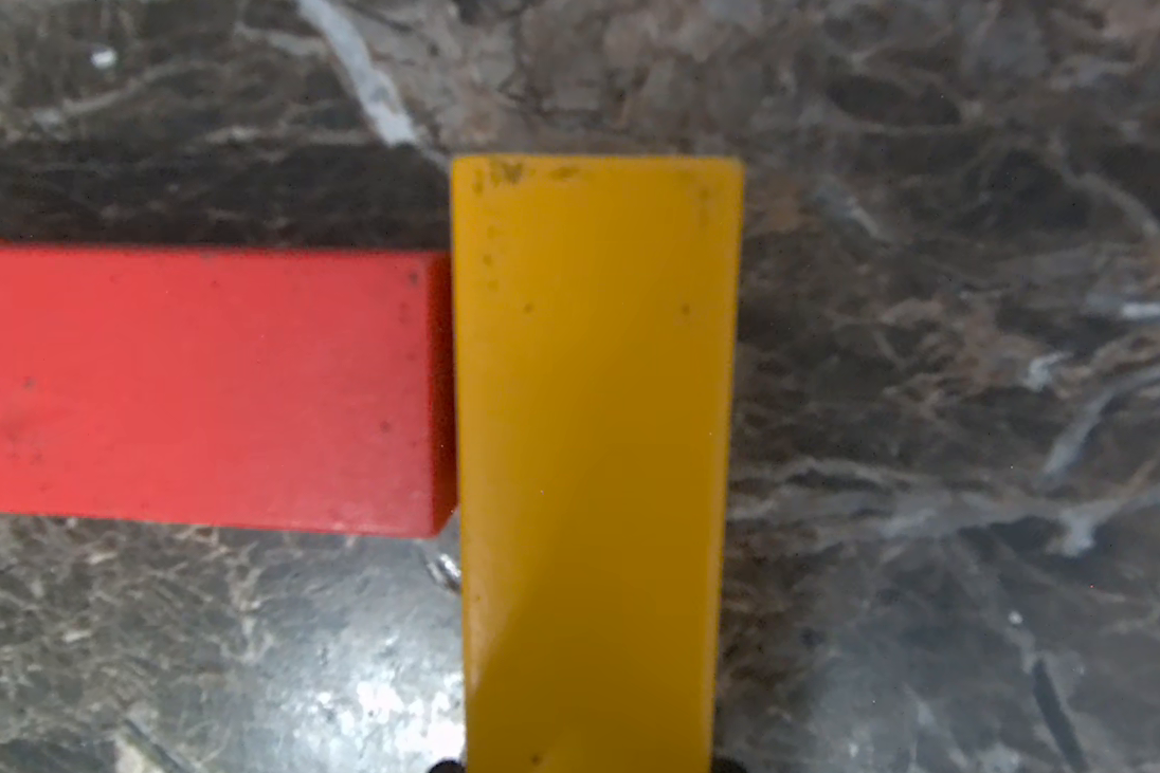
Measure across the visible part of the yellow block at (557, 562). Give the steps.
Real size ≈ 2.8 cm
Edge pixels: (463, 562), (720, 562)
Size in pixels = 720 - 463 = 257 px
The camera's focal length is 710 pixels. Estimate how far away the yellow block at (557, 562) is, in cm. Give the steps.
Depth = focal length × real size / size in pixels = 710 × 2.8 / 257 = 7.7 cm
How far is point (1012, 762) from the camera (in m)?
0.095
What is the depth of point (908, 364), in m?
0.086
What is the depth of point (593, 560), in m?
0.078
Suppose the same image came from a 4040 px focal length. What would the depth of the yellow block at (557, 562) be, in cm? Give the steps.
Depth = focal length × real size / size in pixels = 4040 × 2.8 / 257 = 44.0 cm
